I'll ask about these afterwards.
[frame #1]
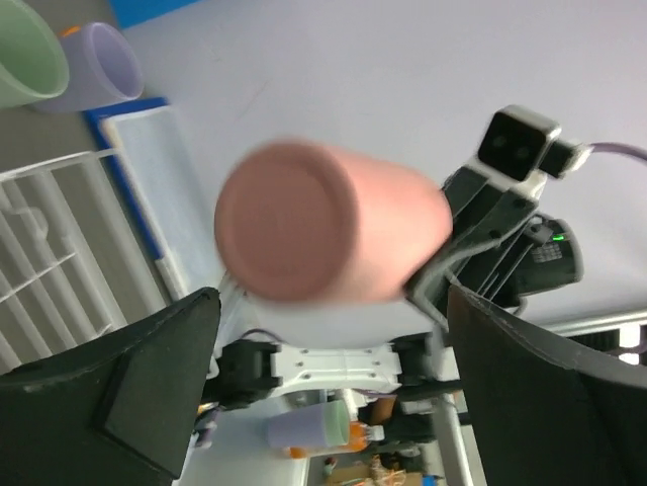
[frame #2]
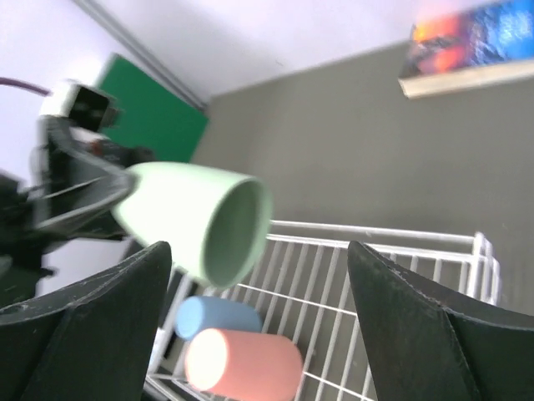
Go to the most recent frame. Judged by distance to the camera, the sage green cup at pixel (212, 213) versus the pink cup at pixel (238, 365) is closer.
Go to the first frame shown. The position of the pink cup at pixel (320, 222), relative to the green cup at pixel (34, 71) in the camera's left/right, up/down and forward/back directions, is 25.1 cm right, 14.2 cm down and 20.0 cm back.
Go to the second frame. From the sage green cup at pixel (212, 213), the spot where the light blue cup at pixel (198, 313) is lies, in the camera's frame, 5.4 cm left, 13.2 cm down and 22.3 cm forward.
